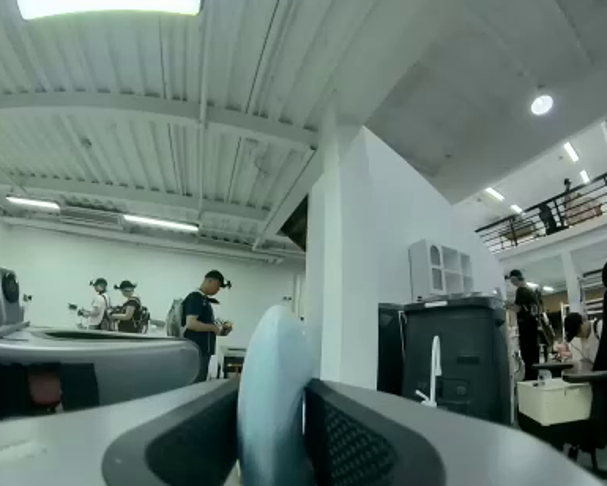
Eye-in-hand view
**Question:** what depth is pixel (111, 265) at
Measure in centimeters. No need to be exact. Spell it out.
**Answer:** Three hundred sixty centimetres

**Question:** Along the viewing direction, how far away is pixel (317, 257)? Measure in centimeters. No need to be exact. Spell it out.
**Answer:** Two hundred thirty-six centimetres

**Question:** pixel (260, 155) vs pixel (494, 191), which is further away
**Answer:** Pixel (494, 191)

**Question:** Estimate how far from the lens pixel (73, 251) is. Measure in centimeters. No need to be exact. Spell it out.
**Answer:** Three hundred thirty-six centimetres

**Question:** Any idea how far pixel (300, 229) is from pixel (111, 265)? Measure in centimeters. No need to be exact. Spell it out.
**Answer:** Three hundred fifty-four centimetres

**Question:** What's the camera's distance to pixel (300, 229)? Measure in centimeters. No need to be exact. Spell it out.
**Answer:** Three hundred seventy-one centimetres

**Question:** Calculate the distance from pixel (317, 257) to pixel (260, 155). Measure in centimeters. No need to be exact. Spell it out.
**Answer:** One hundred twenty-five centimetres

